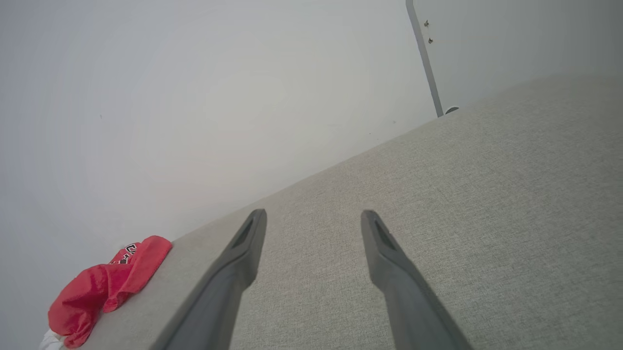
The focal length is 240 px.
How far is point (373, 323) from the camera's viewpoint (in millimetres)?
185

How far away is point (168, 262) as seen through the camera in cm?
46.5

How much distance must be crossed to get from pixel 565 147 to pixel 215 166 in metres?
0.679

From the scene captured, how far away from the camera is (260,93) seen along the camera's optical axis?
571 millimetres

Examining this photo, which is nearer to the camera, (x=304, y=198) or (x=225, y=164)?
(x=304, y=198)

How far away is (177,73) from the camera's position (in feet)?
1.806

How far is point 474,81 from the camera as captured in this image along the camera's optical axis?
0.597 meters

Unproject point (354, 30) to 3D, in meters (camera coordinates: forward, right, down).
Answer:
(0.503, 0.091, -0.303)

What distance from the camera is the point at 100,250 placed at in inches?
33.88

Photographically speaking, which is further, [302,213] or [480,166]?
[302,213]

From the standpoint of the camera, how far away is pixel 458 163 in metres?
0.279

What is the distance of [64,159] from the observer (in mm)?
669

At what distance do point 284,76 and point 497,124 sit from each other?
0.422m

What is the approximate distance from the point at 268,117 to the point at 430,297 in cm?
57.7

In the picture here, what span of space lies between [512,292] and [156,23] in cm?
70.8

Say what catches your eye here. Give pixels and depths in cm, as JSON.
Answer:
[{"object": "garment", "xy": [102, 286], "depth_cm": 44.1}]

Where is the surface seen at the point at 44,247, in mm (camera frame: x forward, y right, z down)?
(843, -993, 270)

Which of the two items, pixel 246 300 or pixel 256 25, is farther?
pixel 256 25
